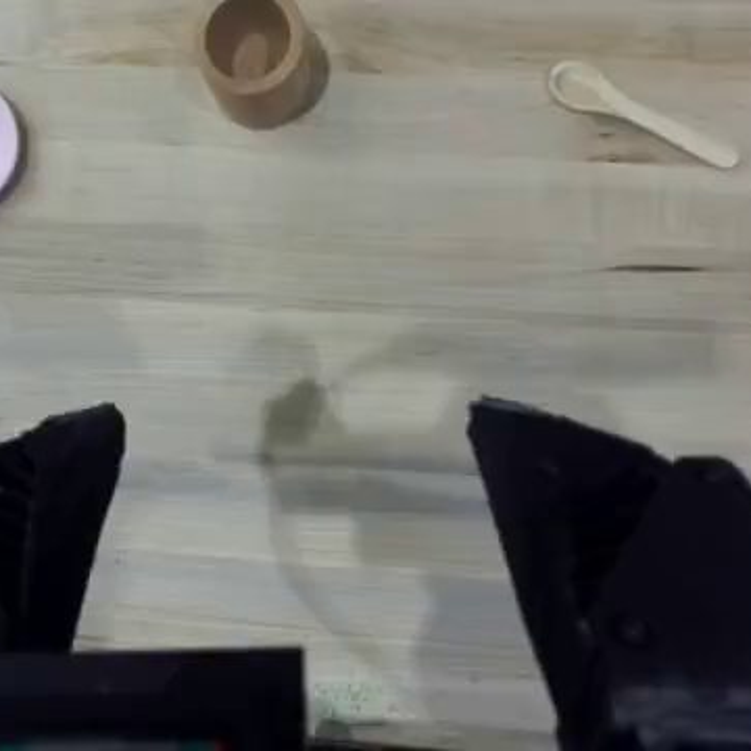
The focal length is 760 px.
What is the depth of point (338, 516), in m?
0.43
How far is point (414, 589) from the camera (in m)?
0.43
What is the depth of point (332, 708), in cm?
43.3
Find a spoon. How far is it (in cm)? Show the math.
Position in the image: (641, 115)
Edges: (549, 72), (736, 165)
Span in pixels = sqrt((736 - 549)^2 + (165 - 72)^2) = 209 px
Physical span ≈ 11.3 cm
Depth = focal length * physical span / span in pixels = 760 * 11.3 / 209 = 41.1 cm
